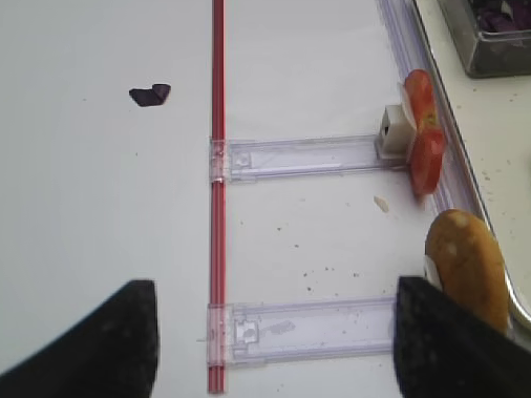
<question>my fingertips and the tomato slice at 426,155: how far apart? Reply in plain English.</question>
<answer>Measured at the fingertips, my distance to the tomato slice at 426,155 is 0.254 m.</answer>
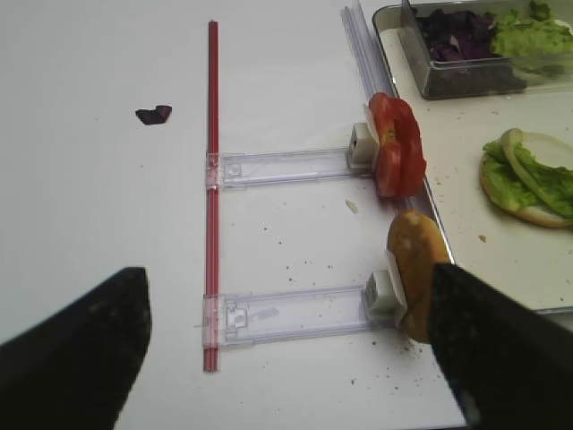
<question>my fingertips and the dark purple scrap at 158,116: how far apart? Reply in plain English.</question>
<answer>Measured at the fingertips, my distance to the dark purple scrap at 158,116 is 0.369 m.</answer>
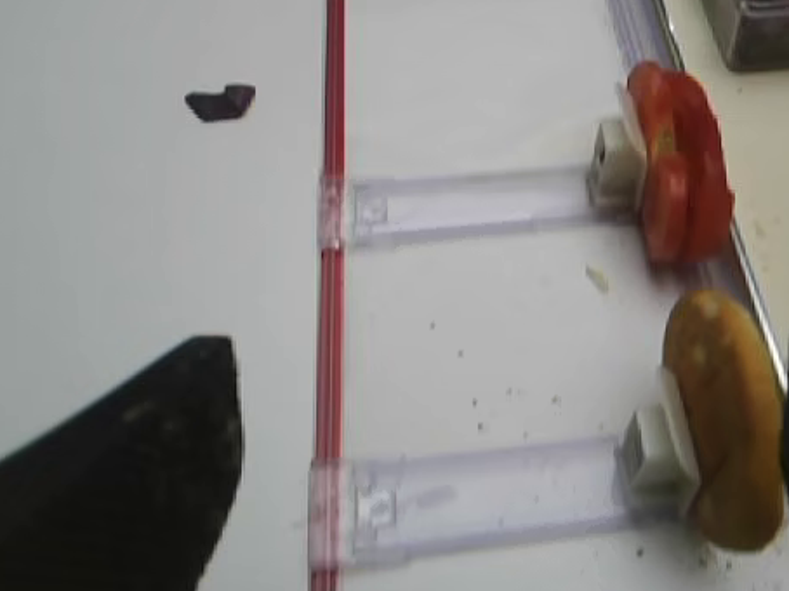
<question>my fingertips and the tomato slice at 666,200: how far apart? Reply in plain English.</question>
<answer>Measured at the fingertips, my distance to the tomato slice at 666,200 is 0.248 m.</answer>
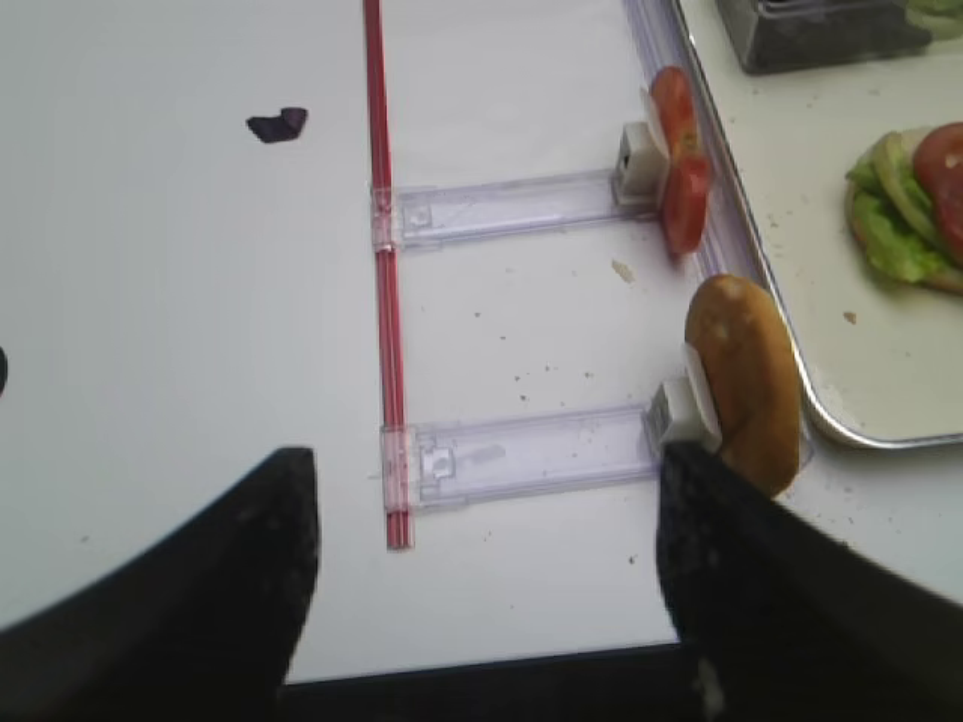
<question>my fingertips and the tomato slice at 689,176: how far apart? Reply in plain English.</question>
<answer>Measured at the fingertips, my distance to the tomato slice at 689,176 is 0.256 m.</answer>
